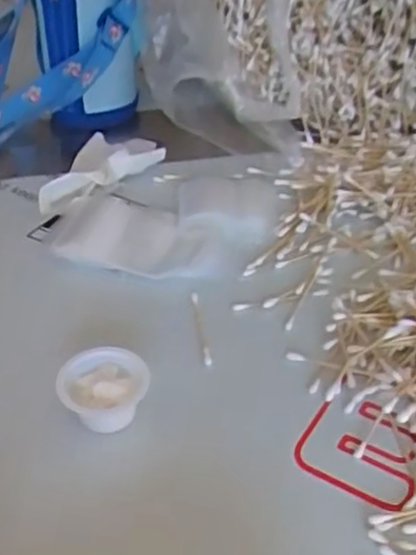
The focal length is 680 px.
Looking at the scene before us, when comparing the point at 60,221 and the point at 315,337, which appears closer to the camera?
the point at 315,337

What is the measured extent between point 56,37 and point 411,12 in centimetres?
32.9

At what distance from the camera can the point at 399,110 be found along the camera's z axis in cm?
66.8

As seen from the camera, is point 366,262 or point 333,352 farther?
point 366,262

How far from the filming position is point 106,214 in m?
0.56

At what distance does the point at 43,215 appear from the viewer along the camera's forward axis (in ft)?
1.88

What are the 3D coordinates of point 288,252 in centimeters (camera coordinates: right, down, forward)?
(6.3, -1.9, 54.2)

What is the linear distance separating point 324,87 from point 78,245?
273mm

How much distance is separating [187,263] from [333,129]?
0.24 metres

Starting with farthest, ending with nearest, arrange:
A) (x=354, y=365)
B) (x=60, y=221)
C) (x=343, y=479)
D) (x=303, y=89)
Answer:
(x=303, y=89), (x=60, y=221), (x=354, y=365), (x=343, y=479)

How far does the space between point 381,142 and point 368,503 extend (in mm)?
391

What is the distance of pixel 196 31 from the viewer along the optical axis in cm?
65.8

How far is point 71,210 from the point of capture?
0.57 m

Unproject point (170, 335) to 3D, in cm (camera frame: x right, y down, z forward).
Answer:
(-2.6, 4.0, 47.1)

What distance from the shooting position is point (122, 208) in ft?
1.87

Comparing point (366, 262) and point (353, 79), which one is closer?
point (366, 262)

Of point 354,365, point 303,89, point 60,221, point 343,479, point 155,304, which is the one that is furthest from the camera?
point 303,89

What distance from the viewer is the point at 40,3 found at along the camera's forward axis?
655 millimetres

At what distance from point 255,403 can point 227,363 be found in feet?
0.14

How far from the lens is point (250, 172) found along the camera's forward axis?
2.054 feet

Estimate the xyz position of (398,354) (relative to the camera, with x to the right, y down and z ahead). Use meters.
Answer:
(0.123, 0.050, 0.441)

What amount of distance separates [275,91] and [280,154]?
62mm

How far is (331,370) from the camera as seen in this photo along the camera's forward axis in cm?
43.9
